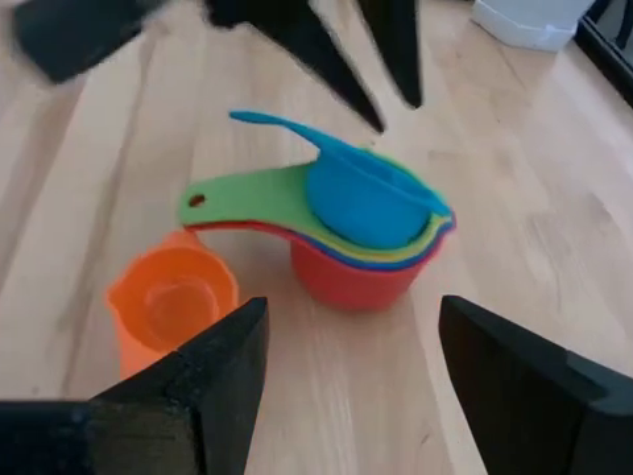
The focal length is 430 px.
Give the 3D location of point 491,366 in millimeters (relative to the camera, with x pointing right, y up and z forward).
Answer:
(33, -24, 80)

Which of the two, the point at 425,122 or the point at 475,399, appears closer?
the point at 475,399

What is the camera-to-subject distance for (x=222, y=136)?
1.083 ft

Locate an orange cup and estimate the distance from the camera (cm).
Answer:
(168, 302), 22.9 cm

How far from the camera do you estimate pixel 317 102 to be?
37.6 cm

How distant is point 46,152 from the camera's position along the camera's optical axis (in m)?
0.294

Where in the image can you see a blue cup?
(369, 198)

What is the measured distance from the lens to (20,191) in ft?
0.887

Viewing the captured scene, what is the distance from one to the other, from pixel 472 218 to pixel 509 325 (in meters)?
0.244

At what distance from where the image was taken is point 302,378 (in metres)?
0.225

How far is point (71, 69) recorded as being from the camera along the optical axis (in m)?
0.116

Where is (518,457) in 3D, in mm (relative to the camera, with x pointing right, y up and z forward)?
(35, -38, 73)

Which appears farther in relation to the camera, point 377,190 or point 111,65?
point 111,65

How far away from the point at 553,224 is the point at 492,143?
0.094 meters

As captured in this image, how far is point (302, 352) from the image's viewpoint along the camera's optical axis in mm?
234

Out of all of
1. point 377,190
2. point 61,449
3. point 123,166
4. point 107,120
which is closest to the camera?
point 61,449

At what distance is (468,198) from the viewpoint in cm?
32.9

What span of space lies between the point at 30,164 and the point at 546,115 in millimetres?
447

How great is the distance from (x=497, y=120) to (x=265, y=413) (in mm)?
337
